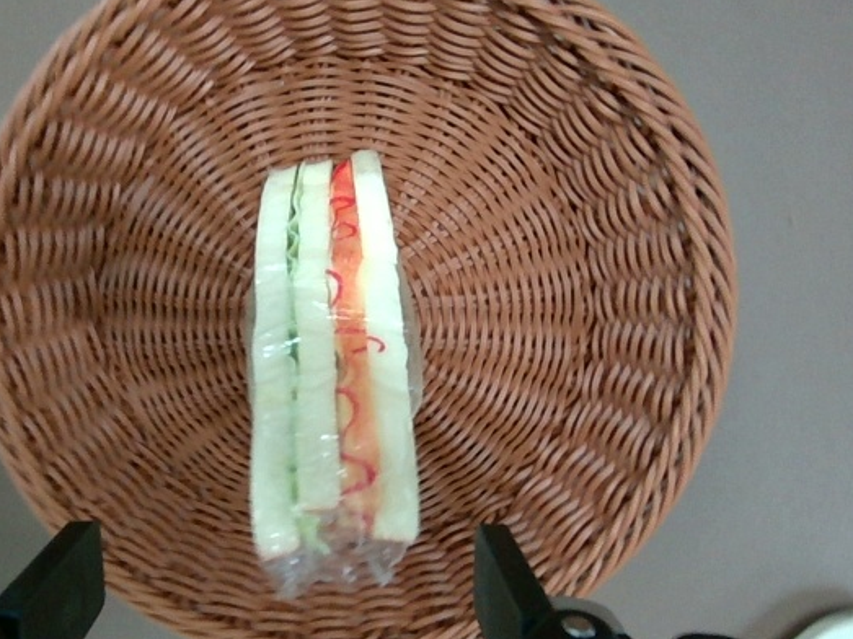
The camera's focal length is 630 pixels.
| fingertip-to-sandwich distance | 2.1 inches |
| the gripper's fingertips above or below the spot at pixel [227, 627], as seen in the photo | Above |
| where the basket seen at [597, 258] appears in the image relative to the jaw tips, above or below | Above |
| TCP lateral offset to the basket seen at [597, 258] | Right 4.8 inches |
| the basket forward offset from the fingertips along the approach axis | 4.6 inches |
